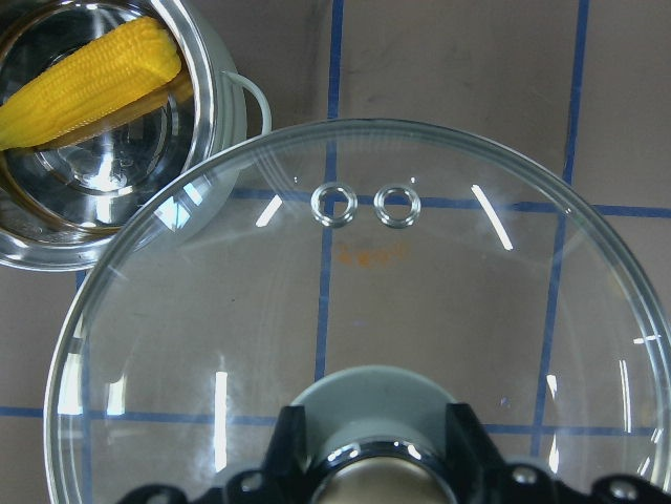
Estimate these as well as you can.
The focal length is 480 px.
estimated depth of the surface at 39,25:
401 mm.
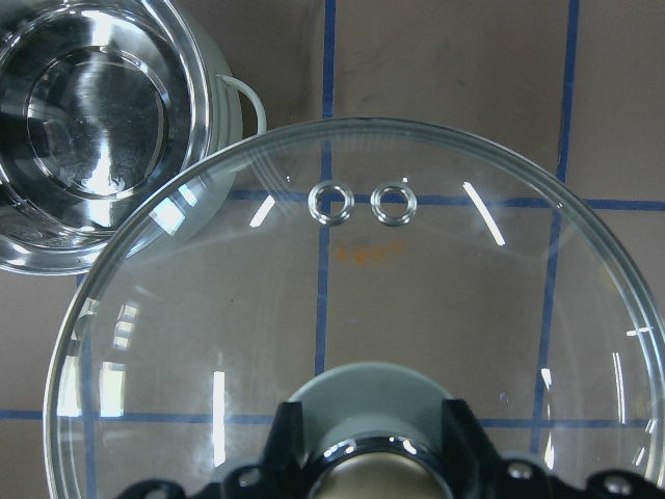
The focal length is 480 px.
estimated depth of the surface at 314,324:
453 mm.
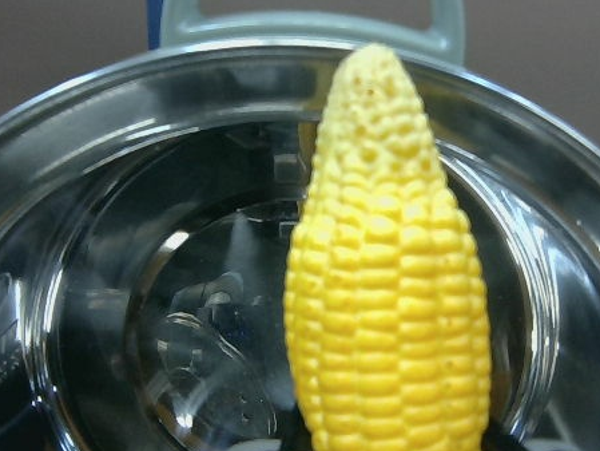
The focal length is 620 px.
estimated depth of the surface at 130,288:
258 mm.
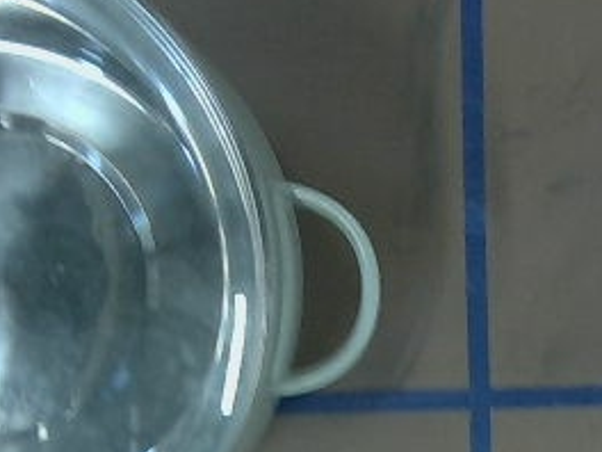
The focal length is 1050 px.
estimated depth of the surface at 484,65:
483 mm.
